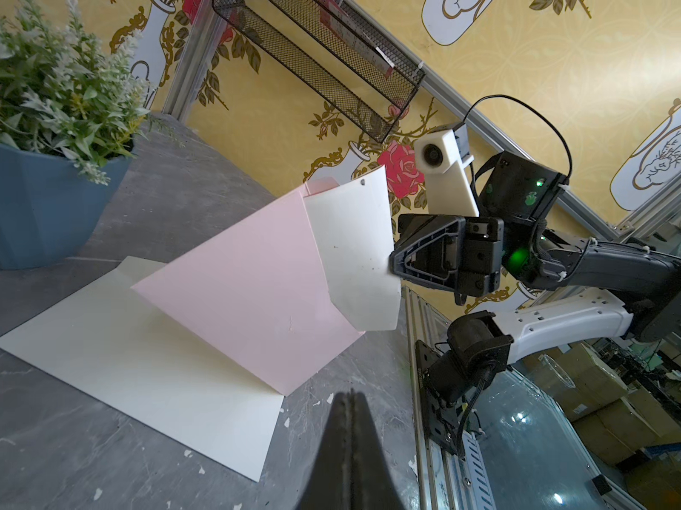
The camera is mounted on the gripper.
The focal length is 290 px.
TCP approach offset of the pink envelope seen at (244,289):
124 millimeters
required lateral move for the white sheet seen at (102,341):
left
fingertip plane to the white sheet seen at (102,341):
123 millimeters
